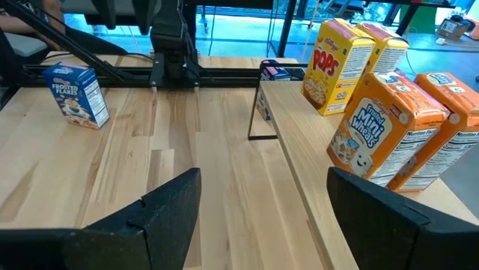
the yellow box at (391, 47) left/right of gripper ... right
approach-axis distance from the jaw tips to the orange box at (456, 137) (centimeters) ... 11.3
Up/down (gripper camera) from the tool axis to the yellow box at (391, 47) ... up
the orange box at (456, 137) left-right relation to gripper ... right
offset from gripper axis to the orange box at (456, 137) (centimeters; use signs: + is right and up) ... (18.8, -2.5)
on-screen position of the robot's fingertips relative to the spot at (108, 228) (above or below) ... above
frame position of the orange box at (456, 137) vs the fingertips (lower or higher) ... higher
